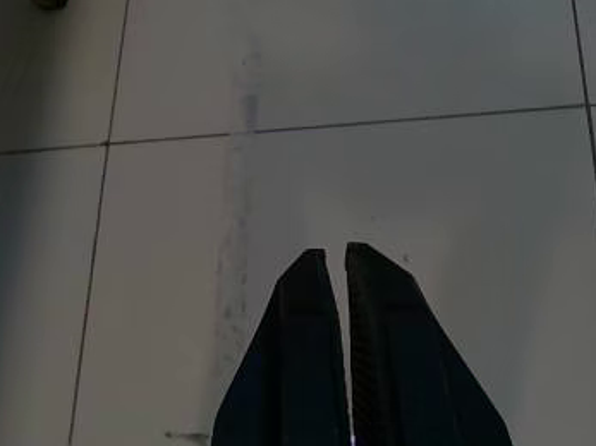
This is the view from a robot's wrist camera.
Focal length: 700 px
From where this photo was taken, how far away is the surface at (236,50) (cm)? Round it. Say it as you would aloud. Eighty-five centimetres.
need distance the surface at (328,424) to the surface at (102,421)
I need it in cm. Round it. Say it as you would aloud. Seventy-two centimetres.
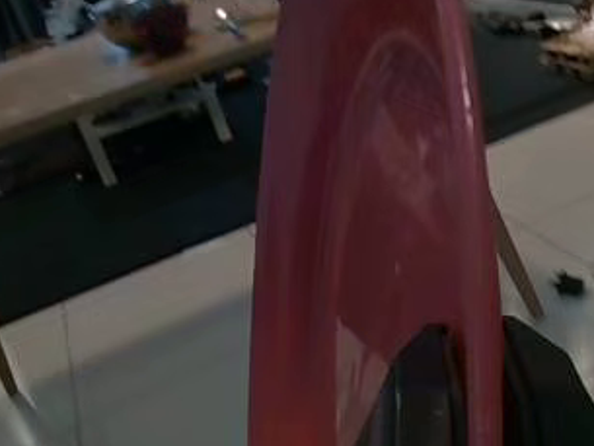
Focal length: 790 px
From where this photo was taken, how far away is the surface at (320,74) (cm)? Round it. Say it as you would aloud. Eighteen centimetres.
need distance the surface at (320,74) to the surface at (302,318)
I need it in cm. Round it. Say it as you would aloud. Six centimetres.
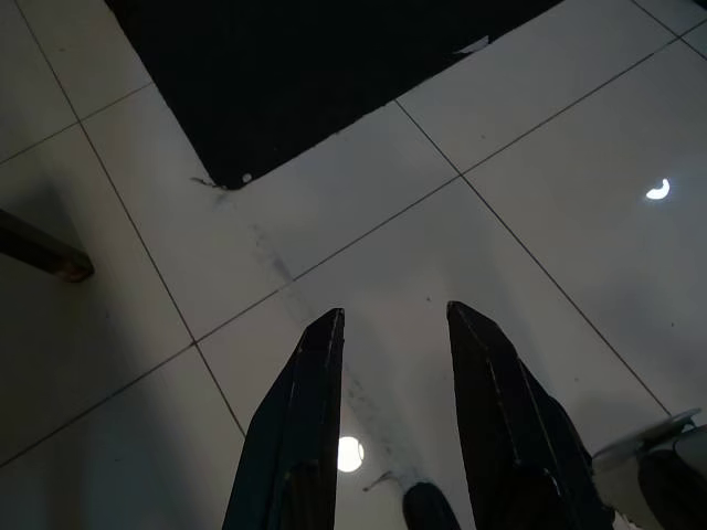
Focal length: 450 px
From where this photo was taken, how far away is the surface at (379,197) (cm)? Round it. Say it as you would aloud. Eighty-two centimetres.
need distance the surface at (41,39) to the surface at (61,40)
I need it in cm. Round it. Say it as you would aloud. Five centimetres.
